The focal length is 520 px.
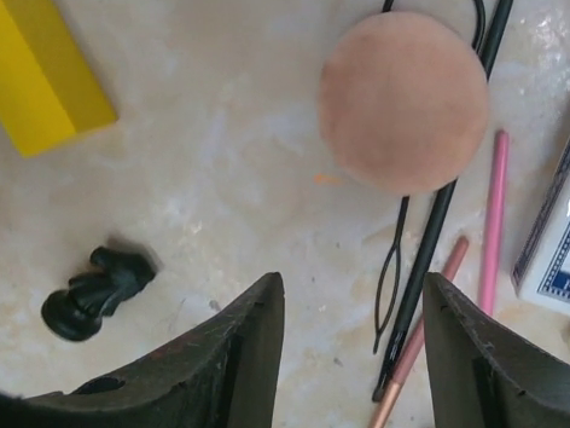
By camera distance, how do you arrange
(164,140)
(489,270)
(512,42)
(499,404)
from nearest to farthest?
(499,404) → (512,42) → (489,270) → (164,140)

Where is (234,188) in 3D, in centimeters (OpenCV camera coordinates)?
(-1.8, -1.0, 20.7)

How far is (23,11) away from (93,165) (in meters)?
0.059

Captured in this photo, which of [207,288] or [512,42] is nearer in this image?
[512,42]

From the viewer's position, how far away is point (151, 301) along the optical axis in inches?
9.22

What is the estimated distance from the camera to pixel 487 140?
0.175m

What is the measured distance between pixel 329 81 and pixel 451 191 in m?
0.059

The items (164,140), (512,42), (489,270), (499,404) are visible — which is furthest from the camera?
(164,140)

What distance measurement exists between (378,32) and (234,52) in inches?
2.22

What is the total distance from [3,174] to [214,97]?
0.324 feet

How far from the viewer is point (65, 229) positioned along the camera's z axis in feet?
0.765

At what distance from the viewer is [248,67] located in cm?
19.0

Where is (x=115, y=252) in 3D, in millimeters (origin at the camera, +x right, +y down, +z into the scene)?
(-67, 15, 224)

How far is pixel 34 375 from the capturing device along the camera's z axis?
26.5 cm

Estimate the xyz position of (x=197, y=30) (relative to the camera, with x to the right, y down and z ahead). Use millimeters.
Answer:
(-30, -65, 191)

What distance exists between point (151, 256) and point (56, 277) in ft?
0.155

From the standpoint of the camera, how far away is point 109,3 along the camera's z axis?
19.6 centimetres

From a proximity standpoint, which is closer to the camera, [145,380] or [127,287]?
[145,380]

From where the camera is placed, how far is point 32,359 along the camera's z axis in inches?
10.33

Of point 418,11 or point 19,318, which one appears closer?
point 418,11

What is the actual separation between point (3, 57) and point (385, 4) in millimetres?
127

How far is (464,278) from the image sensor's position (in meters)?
0.193

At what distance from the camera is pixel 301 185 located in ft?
0.653
